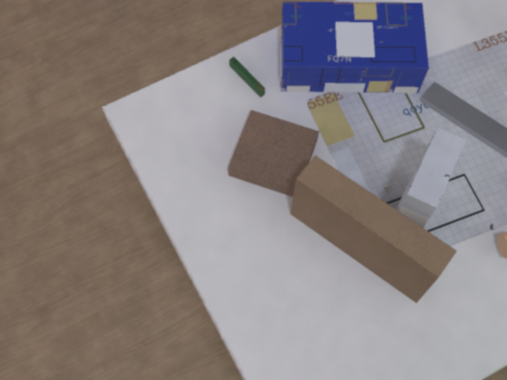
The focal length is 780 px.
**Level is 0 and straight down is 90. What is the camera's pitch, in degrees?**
68

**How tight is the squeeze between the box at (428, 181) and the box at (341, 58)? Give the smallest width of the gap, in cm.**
12.7

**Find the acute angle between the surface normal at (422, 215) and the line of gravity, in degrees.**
90

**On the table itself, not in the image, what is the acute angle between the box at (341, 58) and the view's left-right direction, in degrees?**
0

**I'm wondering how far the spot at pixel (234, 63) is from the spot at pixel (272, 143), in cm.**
13.1

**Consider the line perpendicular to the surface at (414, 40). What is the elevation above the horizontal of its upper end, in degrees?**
90

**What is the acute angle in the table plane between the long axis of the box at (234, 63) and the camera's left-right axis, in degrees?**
49

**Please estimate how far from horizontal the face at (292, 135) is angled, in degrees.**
0

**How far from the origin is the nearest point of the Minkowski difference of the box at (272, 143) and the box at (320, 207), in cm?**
0.5

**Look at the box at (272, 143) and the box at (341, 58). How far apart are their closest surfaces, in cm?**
5.2

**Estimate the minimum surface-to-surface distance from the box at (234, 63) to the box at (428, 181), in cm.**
21.9

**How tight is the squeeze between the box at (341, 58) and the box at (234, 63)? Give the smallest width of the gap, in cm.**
2.2

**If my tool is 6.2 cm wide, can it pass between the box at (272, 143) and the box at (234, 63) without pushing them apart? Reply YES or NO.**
NO

